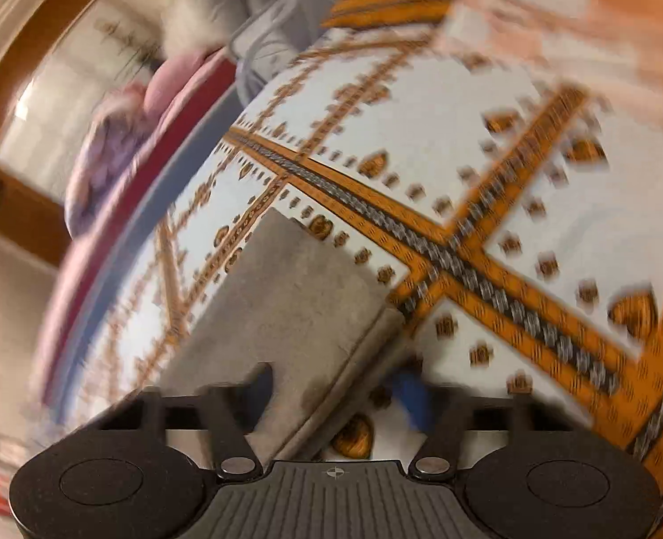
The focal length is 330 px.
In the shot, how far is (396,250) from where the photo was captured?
0.642 ft

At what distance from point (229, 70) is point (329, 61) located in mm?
730

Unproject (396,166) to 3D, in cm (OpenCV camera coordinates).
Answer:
(4.6, -7.4, 22.7)

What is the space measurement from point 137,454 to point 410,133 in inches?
9.87

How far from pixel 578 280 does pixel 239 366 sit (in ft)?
0.631

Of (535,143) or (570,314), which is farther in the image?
(535,143)

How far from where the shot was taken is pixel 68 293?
1054mm

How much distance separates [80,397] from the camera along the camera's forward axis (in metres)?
0.585

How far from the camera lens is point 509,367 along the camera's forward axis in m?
0.129

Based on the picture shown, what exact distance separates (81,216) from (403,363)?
1.384 meters

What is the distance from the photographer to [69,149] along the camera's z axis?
2586 mm

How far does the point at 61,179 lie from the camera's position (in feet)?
8.767

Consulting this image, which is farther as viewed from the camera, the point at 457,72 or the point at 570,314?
the point at 457,72

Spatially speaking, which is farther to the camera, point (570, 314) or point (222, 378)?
point (222, 378)

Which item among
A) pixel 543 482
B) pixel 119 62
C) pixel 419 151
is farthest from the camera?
pixel 119 62

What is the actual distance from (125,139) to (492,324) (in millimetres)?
1306

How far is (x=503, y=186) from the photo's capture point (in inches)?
6.57

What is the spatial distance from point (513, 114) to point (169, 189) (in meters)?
1.053

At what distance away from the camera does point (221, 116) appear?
0.967 m

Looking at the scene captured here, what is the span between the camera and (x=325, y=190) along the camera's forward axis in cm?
26.6

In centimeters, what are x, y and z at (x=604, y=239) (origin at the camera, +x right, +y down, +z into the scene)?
(13.1, -1.7, 11.9)

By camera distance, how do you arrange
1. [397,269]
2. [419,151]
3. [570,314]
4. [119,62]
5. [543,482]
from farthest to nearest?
[119,62] → [419,151] → [397,269] → [570,314] → [543,482]

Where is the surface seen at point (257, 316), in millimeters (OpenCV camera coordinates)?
(-49, 30, 212)
